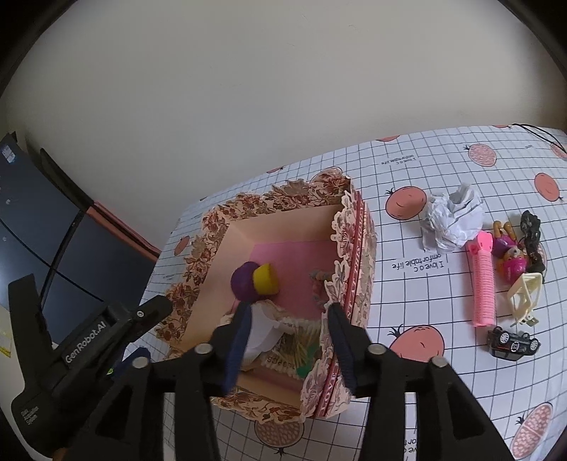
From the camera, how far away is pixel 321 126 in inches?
16.68

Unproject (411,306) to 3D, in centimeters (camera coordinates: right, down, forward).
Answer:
(13.9, 7.0, 20.5)

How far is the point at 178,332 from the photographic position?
0.26 metres

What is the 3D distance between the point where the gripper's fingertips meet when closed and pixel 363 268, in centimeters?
10.5

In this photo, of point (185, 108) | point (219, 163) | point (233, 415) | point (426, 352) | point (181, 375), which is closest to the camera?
point (181, 375)

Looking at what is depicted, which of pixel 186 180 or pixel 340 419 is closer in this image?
pixel 340 419

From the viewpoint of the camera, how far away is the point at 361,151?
0.39 metres

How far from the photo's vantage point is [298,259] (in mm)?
332

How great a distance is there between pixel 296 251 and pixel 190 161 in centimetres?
45.5

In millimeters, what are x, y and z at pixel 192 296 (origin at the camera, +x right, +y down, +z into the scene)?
(-133, 76, 283)

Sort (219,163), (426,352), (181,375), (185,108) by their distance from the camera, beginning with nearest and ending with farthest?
(181,375)
(426,352)
(185,108)
(219,163)

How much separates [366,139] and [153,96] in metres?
0.56

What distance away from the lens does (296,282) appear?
1.018 feet

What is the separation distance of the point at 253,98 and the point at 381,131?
290 mm

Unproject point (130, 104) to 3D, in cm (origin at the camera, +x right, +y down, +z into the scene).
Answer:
(-45.7, -40.7, 41.0)

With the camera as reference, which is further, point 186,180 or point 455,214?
point 186,180

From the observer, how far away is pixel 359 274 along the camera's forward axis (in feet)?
0.63

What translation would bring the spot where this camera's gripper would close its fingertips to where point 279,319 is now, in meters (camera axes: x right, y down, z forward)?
(-0.010, 0.063, 0.144)

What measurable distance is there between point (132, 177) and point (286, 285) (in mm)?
731

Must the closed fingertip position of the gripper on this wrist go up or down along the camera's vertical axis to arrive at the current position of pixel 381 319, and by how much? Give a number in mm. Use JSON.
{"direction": "down", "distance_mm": 49}

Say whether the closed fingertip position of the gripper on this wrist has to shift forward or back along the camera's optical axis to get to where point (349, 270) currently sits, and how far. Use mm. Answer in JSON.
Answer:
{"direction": "forward", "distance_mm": 48}

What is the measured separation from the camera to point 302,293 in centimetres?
29.4

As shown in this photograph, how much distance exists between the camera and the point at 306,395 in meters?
0.11

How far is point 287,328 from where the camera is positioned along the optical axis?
0.26 meters

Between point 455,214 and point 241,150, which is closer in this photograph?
point 455,214

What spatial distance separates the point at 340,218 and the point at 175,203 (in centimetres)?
72.4

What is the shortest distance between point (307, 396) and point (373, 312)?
14.3cm
